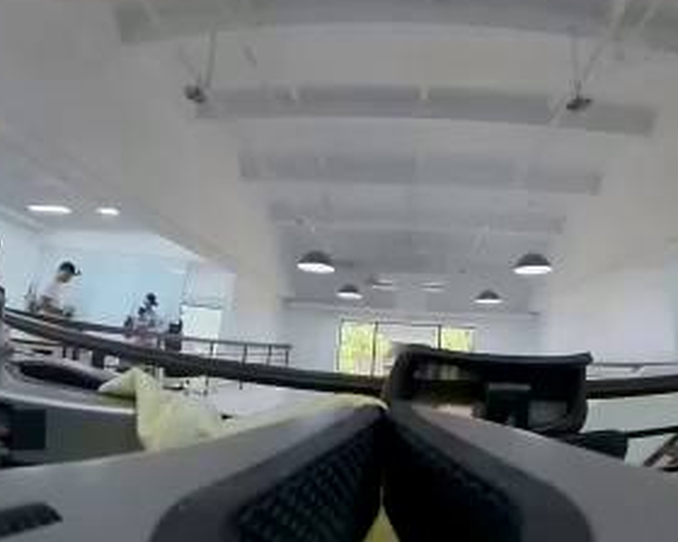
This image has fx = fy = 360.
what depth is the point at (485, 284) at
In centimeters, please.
668.2 cm or so.

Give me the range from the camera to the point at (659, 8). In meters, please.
It's about 1.767 m away.

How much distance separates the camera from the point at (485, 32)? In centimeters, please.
Around 254.9 cm.

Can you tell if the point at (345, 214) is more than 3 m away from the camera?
Yep

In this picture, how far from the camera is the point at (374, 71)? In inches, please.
131.5 in or so.

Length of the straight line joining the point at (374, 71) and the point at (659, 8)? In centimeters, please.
Around 269.3 cm, point to point.

